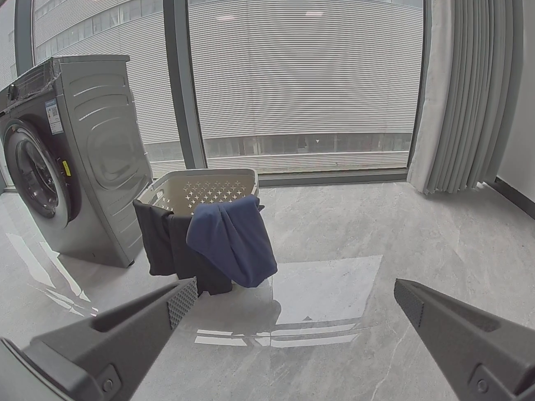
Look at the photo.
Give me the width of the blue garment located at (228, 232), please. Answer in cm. 19.5 cm
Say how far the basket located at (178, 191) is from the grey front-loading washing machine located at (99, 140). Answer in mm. 362 mm
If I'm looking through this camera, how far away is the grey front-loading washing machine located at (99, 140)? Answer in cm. 60.9 cm
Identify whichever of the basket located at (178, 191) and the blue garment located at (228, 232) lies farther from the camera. The basket
